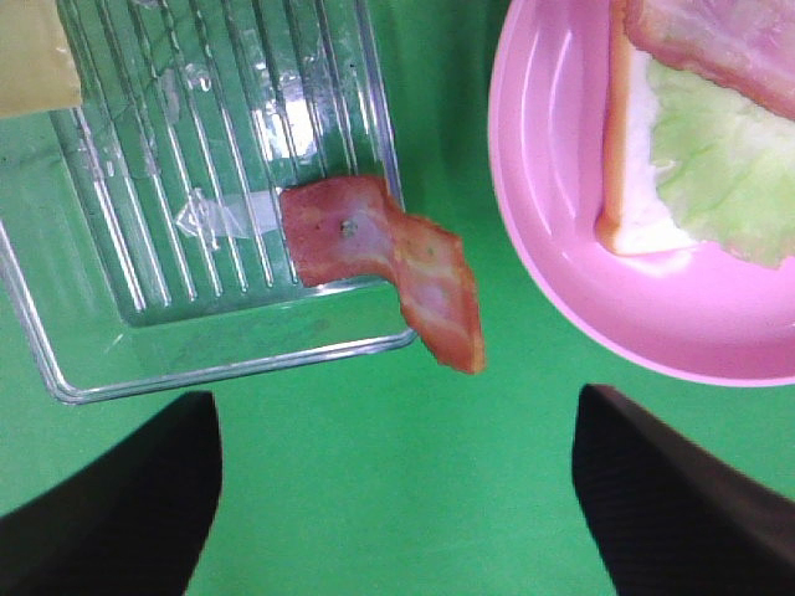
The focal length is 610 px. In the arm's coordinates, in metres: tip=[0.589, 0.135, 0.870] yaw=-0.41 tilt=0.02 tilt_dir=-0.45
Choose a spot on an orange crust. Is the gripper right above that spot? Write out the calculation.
Orange crust: pixel (609, 222)
Where the gripper would land: (385, 263)
Error right in the picture ≈ 0.085 m
Error up in the picture ≈ 0.008 m
Picture right, in the arm's axes = (cos(yaw), sin(yaw)) = (cos(-0.41), sin(-0.41)) = (0.917, -0.399)
Picture up, in the arm's axes = (-sin(yaw), cos(yaw)) = (0.399, 0.917)
Move = error right × picture right + error up × picture up = 0.085 × (0.917, -0.399) + 0.008 × (0.399, 0.917) = (0.081, -0.027) m
Goal = tip + move = (0.589, 0.135) + (0.081, -0.027) = (0.670, 0.108) m
Distance to move = √(0.081² + (-0.027)²) = 0.085 m
Lined up (within 0.02 m)? 0.085 ≥ 0.02, so no
